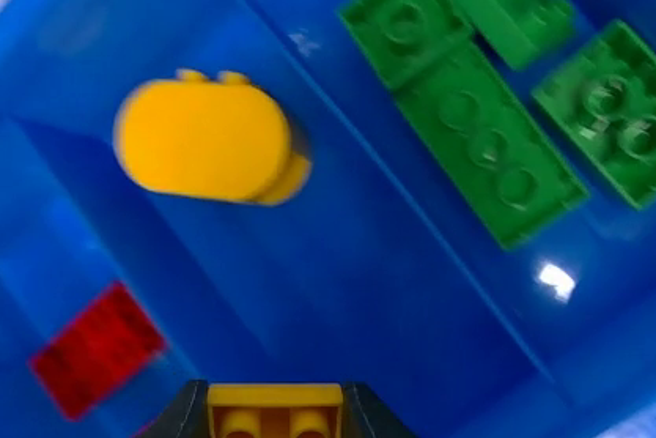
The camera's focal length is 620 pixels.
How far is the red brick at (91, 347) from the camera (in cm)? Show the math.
Actual size: about 3.4 cm
Endpoints: (70, 322), (123, 385)
Size in pixels = sqrt((123 - 70)^2 + (385 - 322)^2) = 82 px
Depth = focal length * actual size / size in pixels = 620 * 3.4 / 82 = 25.7 cm
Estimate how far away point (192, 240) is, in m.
0.251
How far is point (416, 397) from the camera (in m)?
0.231
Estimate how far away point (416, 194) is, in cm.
22.4
